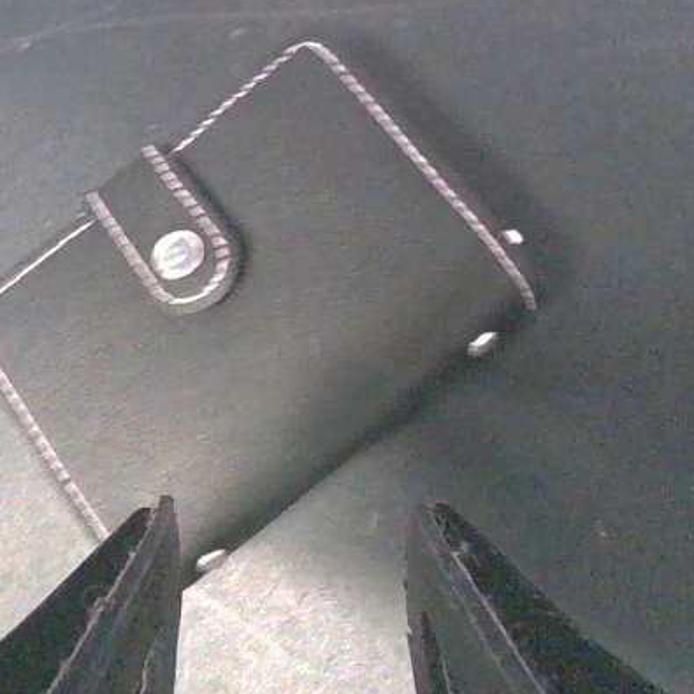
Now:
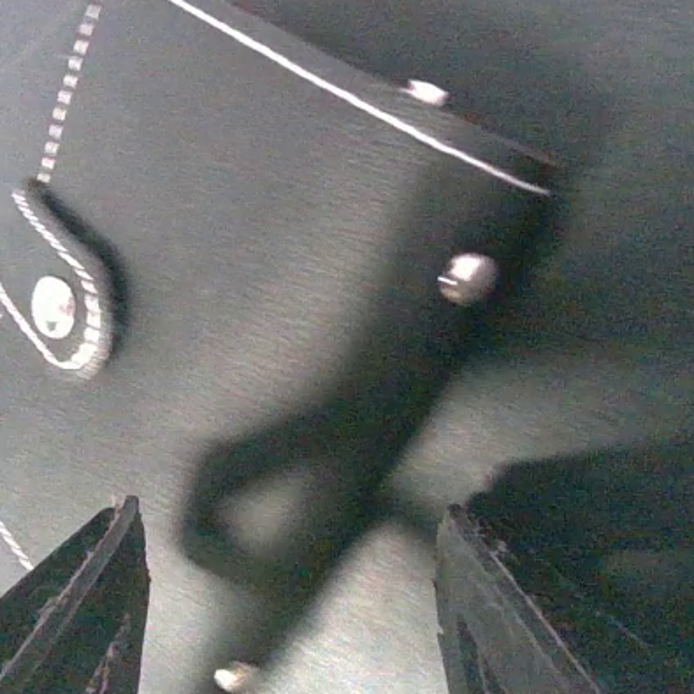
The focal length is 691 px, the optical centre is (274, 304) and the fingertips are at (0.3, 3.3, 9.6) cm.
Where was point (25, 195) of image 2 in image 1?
[165, 158]
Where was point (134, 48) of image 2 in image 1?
[305, 103]
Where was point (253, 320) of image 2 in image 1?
[336, 322]
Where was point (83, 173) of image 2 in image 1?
[224, 164]
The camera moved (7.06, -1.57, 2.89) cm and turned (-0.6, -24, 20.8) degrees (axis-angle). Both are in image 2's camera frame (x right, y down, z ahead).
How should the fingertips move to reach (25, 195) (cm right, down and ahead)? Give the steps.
In image 1: (165, 158)
Lens distortion: small
Corrected for the turn = (165, 158) rotated by (0.6, 24, -20.8) degrees = (405, 145)
Disparity in x = 405 - 25 = 380 px
Pixels from centre = 405 - 274 = 131 px
Depth = (focal length * move right - pixels from centre * move ahead) / disparity = (691 * 7.06 - 131 * 2.89) / 380 = (4878.46 - 378.59) / 380 = 4499.87 / 380 = 11.8 cm
Right of the camera = (x - centre x) * depth / focal length = (25 - 274) * 11.8 / 691 = -4.3 cm
Down from the camera = (y - centre y) * depth / focal length = (195 - 304) * 11.8 / 691 = -1.9 cm
From the fingertips = (right, down, depth) - fingertips = (-4.3, -1.9, 11.8) - (0.3, 3.3, 9.6) = (-4.6, -5.2, 2.2) cm
Is that point where the fingertips would close? no
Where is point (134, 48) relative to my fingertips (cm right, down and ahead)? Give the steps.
In image 1: (305, 103)
Lens distortion: small
Corrected for the turn = (305, 103) rotated by (0.6, 24, -20.8) degrees = (526, 23)
Disparity in x = 526 - 134 = 392 px
Pixels from centre = 526 - 274 = 252 px
Depth = (focal length * move right - pixels from centre * move ahead) / disparity = (691 * 7.06 - 252 * 2.89) / 392 = (4878.46 - 728.28) / 392 = 4150.18 / 392 = 10.6 cm
Right of the camera = (x - centre x) * depth / focal length = (134 - 274) * 10.6 / 691 = -2.1 cm
Down from the camera = (y - centre y) * depth / focal length = (48 - 304) * 10.6 / 691 = -3.9 cm
From the fingertips = (right, down, depth) - fingertips = (-2.1, -3.9, 10.6) - (0.3, 3.3, 9.6) = (-2.4, -7.2, 1.0) cm
Is that point where the fingertips would close? no
